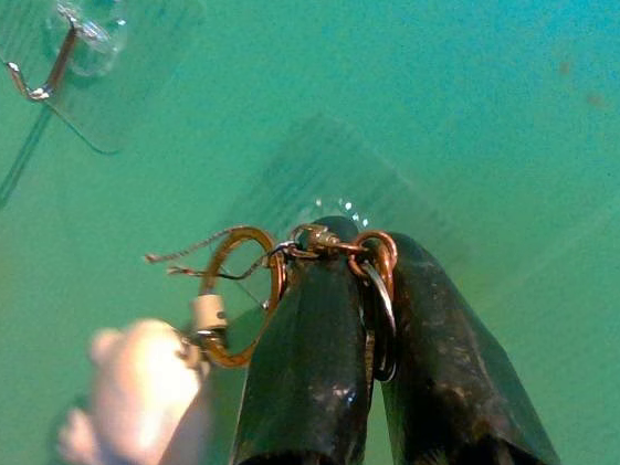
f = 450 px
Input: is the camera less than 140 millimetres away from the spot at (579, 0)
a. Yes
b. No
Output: a.
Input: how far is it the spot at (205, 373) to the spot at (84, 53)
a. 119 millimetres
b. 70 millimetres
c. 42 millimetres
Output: a.
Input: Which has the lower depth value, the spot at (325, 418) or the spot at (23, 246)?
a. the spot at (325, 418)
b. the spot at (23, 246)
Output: a.
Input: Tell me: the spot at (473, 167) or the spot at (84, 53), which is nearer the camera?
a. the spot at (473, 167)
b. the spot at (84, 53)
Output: a.
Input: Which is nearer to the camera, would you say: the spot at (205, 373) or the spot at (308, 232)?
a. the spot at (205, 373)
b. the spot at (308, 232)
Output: b.
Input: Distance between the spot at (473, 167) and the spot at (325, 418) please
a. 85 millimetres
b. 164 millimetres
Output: a.
